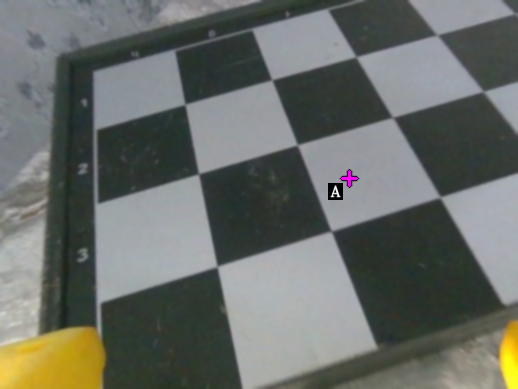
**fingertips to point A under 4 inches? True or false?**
True.

